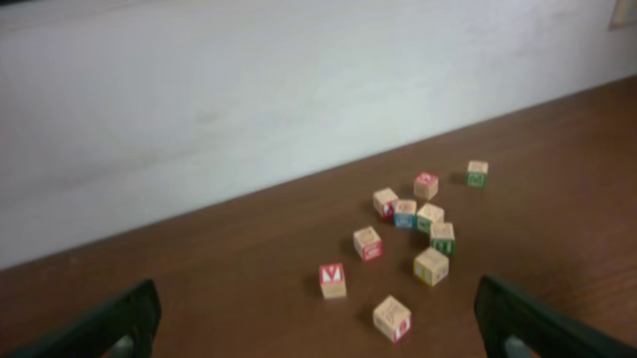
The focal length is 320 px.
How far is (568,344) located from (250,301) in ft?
1.39

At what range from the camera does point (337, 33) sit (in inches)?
21.52

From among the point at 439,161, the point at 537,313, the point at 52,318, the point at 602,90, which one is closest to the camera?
the point at 537,313

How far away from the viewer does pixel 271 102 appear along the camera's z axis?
0.58m

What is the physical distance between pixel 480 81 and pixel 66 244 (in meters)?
0.89

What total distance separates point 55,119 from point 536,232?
73.7 cm

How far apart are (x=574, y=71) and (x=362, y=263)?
2.296 feet

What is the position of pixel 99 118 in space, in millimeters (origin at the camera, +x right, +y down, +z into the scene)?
(-353, -98, 513)

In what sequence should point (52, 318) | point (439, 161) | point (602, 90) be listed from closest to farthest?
point (52, 318)
point (439, 161)
point (602, 90)

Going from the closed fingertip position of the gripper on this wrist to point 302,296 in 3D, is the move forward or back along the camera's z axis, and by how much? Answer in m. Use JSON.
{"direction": "forward", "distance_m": 0.337}

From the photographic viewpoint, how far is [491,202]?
1.691 ft

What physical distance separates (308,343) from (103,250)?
0.44m

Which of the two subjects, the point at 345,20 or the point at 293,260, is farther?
the point at 345,20

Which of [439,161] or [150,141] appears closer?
[150,141]

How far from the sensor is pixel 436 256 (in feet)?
1.34

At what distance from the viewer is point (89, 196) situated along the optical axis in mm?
572

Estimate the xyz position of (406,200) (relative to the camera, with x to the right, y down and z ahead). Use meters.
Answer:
(0.137, 0.033, 0.506)

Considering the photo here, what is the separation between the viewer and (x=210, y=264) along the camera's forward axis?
1.676ft

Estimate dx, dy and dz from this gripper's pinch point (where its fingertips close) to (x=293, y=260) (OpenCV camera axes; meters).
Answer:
(-0.038, 0.088, 0.393)

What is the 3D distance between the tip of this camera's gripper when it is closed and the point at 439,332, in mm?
329

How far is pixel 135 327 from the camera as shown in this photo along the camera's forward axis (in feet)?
0.27

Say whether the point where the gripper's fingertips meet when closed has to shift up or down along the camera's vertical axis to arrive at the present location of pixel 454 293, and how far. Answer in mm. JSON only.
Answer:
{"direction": "down", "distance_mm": 107}

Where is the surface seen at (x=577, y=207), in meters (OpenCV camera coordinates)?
(0.384, 0.041, 0.474)

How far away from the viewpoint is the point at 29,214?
55.9cm

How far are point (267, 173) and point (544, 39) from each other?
2.103 ft

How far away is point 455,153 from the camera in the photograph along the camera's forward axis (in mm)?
644

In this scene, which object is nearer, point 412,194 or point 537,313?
point 537,313
